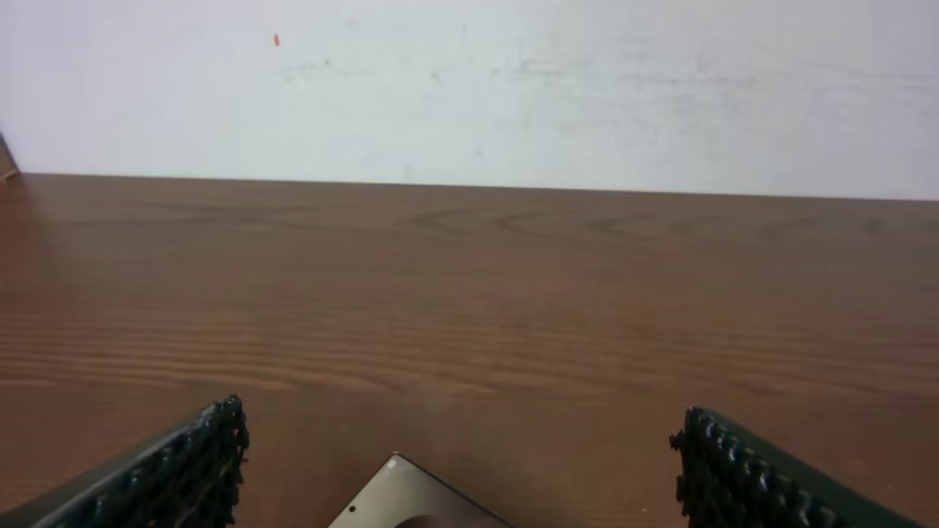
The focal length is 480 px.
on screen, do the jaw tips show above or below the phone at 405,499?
Above.
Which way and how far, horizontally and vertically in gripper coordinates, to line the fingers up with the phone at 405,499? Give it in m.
0.035 m to the left; 0.145 m down.
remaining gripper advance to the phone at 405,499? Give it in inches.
3.8 in.
